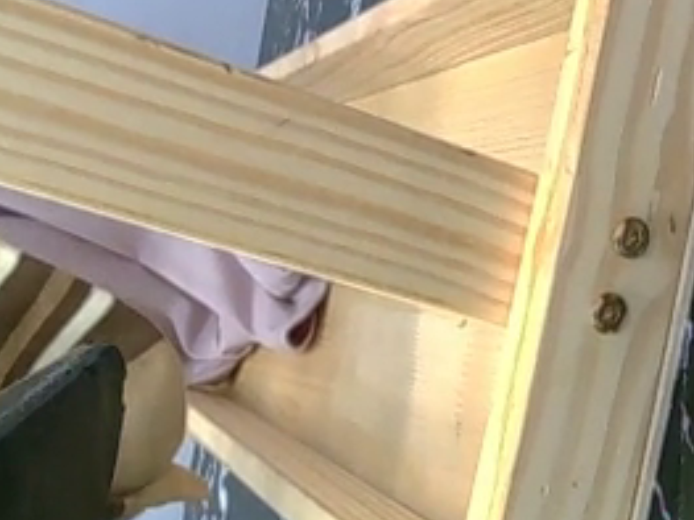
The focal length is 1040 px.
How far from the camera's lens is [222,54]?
38.71 inches

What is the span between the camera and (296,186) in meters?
0.28

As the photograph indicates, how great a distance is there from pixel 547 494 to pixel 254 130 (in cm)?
13.0

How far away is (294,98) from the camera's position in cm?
28.1

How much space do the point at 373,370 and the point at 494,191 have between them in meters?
0.23

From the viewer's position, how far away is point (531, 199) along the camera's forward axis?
305 millimetres

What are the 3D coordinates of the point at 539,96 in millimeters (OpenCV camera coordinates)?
(79, -67, 416)

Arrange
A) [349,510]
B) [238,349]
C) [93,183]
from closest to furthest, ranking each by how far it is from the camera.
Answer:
[93,183] < [349,510] < [238,349]

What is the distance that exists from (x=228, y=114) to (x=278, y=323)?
0.35m

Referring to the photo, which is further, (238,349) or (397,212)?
(238,349)

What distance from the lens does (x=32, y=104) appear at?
25.9cm

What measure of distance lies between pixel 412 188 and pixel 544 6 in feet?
0.44

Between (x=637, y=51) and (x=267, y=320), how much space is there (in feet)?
1.24

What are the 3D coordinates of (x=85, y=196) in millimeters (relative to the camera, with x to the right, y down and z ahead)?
(-65, -16, 265)

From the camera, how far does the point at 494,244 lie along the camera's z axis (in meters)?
0.30

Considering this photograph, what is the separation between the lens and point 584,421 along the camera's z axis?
0.29 meters

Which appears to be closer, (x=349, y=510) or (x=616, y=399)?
(x=616, y=399)

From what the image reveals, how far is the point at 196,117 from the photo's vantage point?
27.2cm

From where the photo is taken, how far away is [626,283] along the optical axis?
298 millimetres

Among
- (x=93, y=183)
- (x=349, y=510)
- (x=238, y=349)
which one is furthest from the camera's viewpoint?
(x=238, y=349)

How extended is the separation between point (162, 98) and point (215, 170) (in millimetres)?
23

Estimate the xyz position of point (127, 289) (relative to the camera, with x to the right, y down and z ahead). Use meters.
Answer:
(-0.143, 0.019, 0.693)

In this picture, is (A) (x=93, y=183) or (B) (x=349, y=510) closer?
(A) (x=93, y=183)
